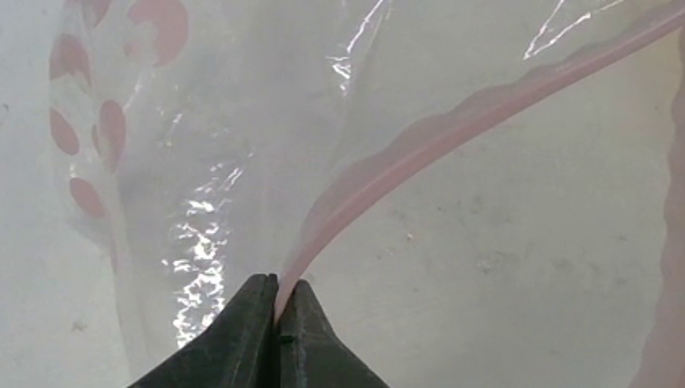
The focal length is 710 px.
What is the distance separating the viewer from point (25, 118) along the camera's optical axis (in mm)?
439

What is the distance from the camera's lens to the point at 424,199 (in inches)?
15.43

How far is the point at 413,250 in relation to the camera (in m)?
0.39

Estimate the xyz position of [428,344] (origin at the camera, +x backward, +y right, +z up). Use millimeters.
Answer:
(-370, 44, -79)

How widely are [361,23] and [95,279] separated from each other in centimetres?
21.4

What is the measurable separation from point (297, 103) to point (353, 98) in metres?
0.03

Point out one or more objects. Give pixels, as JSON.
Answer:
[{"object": "zipper", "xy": [468, 123]}, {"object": "zip-top bag", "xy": [320, 56]}]

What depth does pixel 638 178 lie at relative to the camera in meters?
0.38

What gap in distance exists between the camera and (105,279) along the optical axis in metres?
0.40

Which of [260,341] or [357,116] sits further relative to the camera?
[357,116]

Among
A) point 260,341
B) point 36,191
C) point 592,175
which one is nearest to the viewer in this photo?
point 260,341

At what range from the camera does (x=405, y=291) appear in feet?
1.25

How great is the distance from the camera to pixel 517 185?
38.8 cm

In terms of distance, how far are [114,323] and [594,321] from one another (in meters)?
0.26

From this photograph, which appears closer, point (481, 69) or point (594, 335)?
point (594, 335)

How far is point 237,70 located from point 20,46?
0.537 feet

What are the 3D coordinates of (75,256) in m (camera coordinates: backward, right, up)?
(-0.409, -0.158, -0.037)

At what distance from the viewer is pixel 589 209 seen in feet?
1.25
